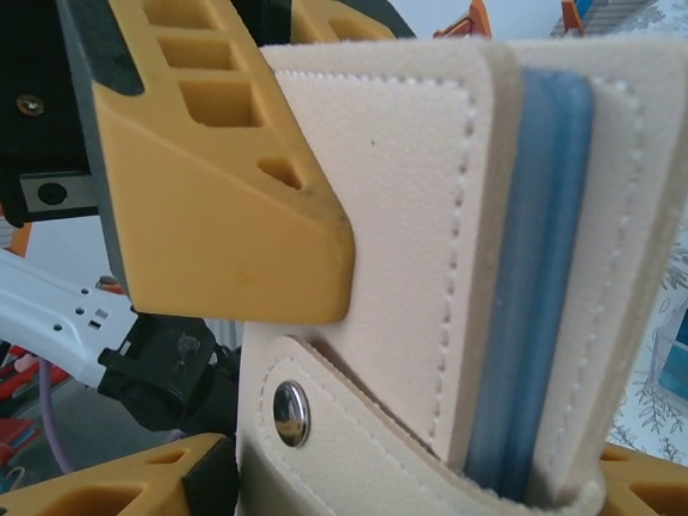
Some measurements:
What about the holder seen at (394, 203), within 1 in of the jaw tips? no
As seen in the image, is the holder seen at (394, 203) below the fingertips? no
